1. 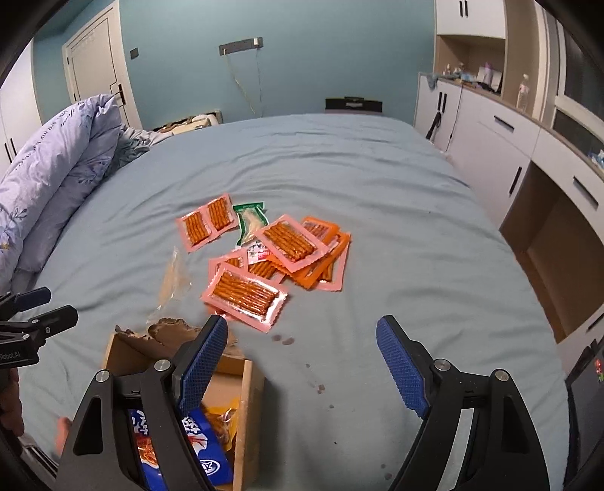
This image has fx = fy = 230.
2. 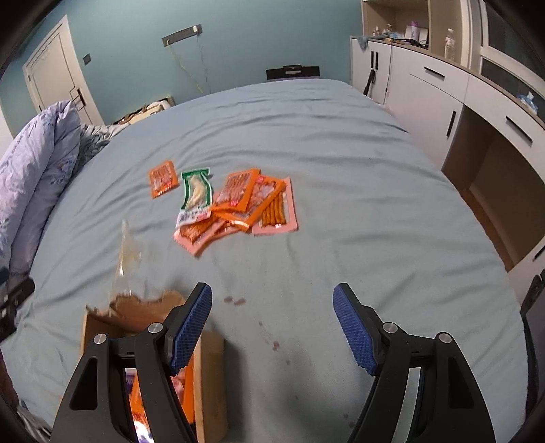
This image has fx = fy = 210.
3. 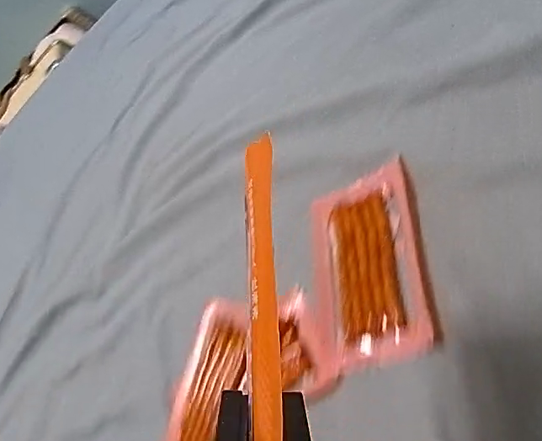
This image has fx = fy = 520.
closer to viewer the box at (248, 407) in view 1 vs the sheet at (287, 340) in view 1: box
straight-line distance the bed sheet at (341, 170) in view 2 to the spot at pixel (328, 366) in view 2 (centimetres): 29.8
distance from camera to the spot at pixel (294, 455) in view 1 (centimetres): 16.8
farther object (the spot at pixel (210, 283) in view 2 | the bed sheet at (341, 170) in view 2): bed sheet at (341, 170) in view 2
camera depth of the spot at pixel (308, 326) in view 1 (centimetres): 26.6
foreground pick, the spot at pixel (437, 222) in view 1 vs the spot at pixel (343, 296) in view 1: spot at pixel (343, 296) in view 1
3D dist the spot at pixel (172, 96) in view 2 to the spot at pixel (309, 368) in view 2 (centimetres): 198.6
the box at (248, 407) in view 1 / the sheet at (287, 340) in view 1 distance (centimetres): 10.1
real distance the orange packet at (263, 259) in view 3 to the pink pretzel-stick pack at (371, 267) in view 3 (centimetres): 11.1
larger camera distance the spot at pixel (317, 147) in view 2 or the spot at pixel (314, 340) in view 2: spot at pixel (317, 147) in view 2
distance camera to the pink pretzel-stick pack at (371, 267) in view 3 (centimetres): 21.9
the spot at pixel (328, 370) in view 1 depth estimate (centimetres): 23.0
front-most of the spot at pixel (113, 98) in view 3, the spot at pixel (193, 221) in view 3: spot at pixel (193, 221) in view 3
